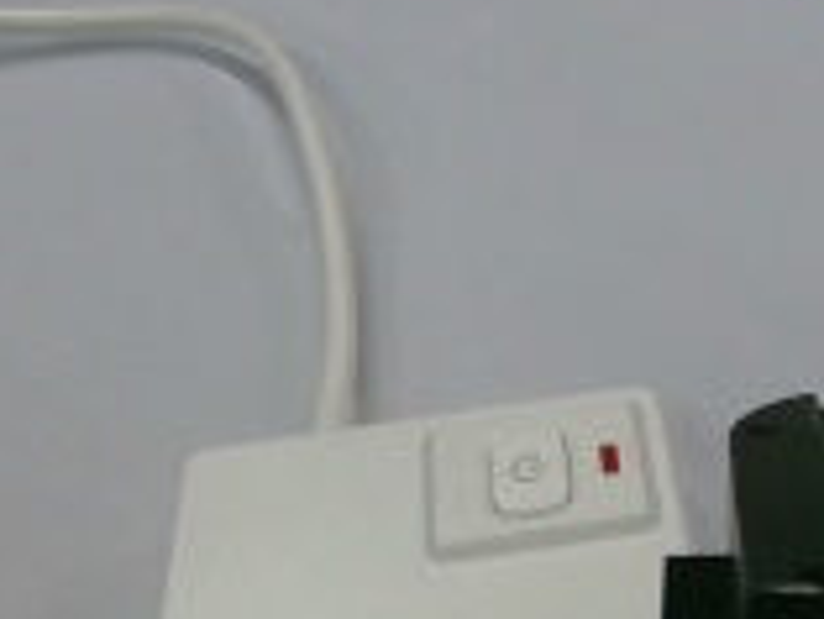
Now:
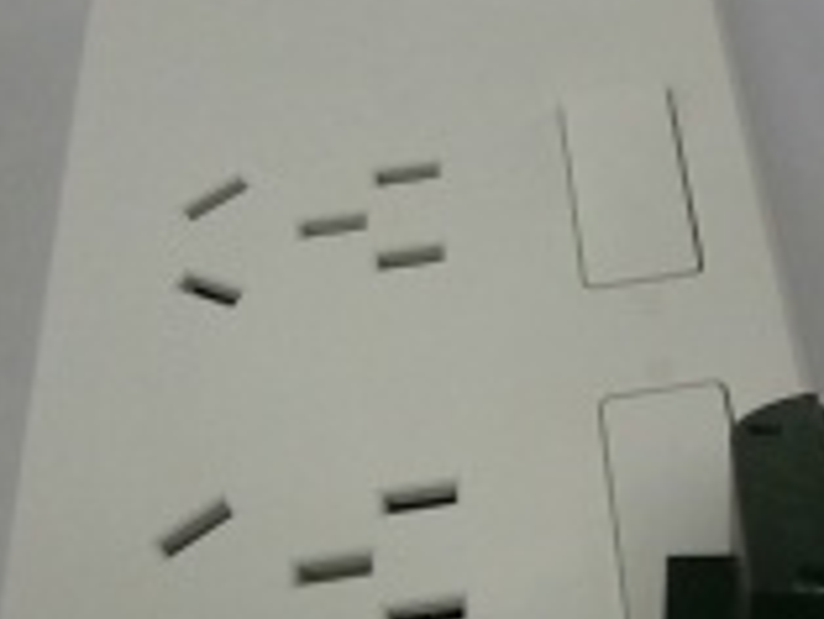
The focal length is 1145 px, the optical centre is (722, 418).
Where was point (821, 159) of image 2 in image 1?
out of view
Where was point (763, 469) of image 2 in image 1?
on the gripper
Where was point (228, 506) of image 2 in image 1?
out of view
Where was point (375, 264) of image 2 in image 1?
out of view
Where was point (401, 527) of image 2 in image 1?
out of view
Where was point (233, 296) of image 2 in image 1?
out of view
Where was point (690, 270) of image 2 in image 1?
out of view
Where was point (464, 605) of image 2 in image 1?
out of view
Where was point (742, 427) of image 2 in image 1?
on the gripper
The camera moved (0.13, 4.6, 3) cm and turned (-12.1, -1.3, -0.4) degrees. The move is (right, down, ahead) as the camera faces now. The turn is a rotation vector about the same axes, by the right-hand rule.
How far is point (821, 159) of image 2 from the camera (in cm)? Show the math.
Same point in image 1: out of view, so can't triangulate
Depth: about 17.0 cm
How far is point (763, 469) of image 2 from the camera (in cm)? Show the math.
Same point in image 1: it moves with the camera, so can't triangulate
Depth: about 8.9 cm
